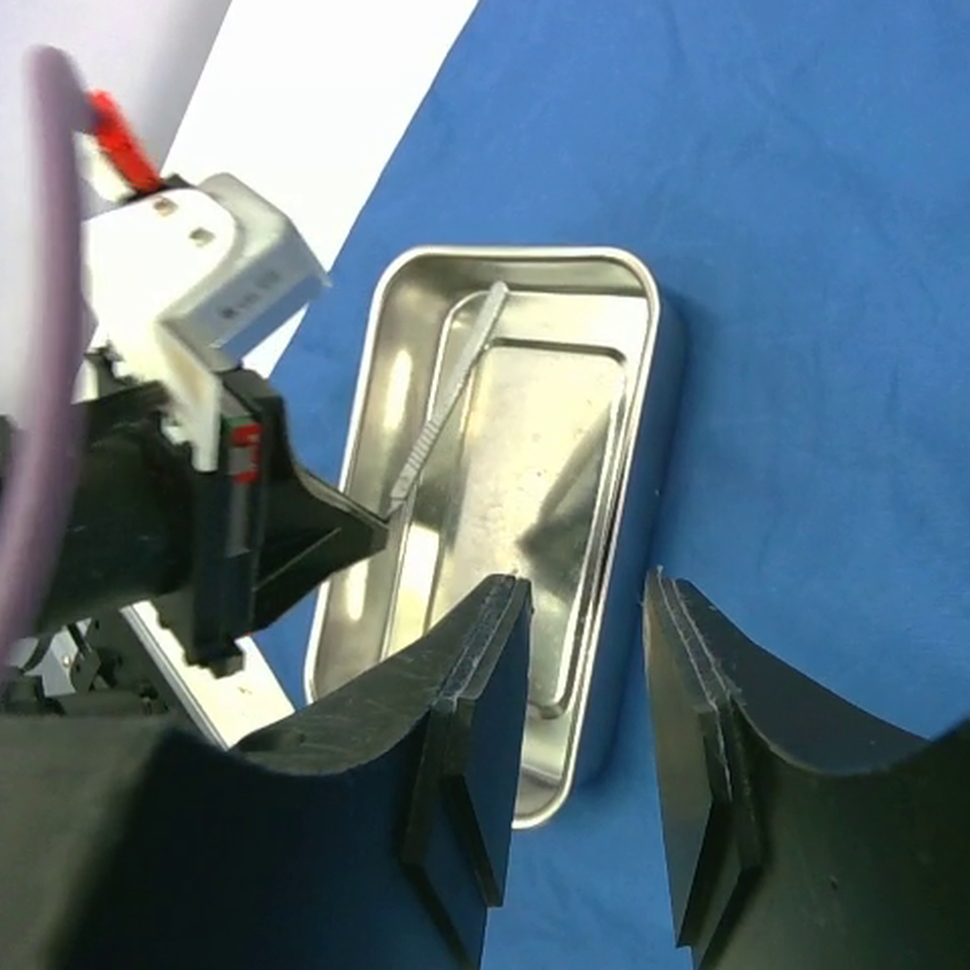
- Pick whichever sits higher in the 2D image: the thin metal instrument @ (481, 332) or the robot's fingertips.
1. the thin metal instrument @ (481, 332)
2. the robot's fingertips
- 1
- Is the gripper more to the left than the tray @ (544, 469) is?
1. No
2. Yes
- 1
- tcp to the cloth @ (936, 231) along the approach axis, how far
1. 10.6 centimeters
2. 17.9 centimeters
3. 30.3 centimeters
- 2
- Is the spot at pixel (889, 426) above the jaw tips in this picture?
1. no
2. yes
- 2
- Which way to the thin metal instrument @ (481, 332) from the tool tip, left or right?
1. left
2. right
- 1
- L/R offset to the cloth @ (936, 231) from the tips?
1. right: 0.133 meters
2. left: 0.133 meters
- 1
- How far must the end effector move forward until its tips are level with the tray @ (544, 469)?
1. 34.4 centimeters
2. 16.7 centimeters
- 2
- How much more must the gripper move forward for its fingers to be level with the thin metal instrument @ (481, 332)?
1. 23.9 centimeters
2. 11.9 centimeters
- 1
